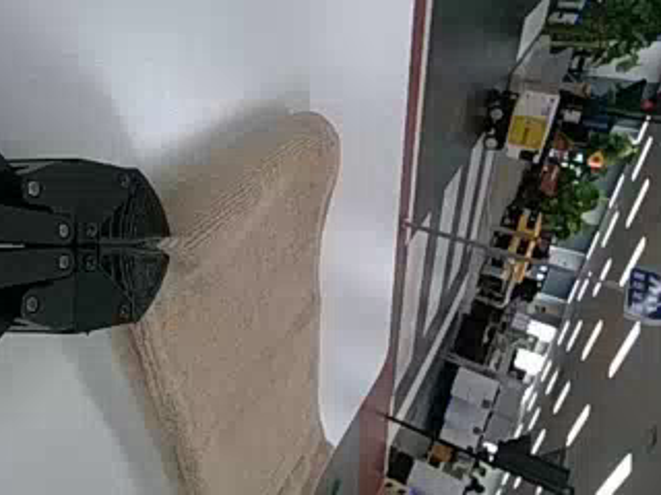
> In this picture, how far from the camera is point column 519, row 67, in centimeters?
It's about 622.9 cm away.
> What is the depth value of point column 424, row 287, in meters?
I'd say 4.954 m.
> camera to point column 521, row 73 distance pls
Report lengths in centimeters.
I'd estimate 622.8 cm.
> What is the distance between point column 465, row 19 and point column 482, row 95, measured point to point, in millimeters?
Roughly 1397 mm in a straight line.
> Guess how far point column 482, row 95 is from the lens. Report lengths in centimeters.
It's 479.6 cm away.
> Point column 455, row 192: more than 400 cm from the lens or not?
Yes
